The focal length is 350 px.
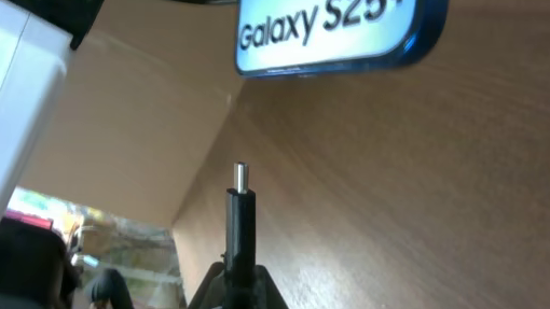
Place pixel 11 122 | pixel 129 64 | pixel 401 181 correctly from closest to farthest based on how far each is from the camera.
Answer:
pixel 11 122
pixel 401 181
pixel 129 64

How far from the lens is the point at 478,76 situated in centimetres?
36.9

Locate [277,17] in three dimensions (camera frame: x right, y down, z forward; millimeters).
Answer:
(1, -40, 102)

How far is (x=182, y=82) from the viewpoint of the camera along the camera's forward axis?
0.782 meters

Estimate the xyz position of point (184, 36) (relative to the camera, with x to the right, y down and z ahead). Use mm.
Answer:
(-196, -258, 744)

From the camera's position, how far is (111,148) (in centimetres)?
78.4

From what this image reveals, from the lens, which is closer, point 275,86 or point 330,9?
point 330,9

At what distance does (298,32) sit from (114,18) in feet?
2.339

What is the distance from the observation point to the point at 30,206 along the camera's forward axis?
7.239ft

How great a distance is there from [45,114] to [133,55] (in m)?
0.563

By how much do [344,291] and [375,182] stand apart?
13.1cm

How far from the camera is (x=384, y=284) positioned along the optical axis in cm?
37.1

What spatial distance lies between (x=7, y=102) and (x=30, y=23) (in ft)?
0.163

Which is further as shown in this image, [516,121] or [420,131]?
[420,131]

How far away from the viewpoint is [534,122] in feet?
1.028

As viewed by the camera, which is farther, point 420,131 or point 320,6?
point 420,131

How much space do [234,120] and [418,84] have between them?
47.0 cm

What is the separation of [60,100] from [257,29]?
745 millimetres

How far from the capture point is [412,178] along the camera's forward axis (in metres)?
0.387

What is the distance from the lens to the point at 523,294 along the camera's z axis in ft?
0.913

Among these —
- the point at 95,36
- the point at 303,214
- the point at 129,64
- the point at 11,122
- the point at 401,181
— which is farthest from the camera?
the point at 129,64

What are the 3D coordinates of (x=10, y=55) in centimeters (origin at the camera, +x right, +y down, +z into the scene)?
(-14.9, -5.6, 18.3)

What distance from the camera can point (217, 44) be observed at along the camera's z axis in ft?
2.550
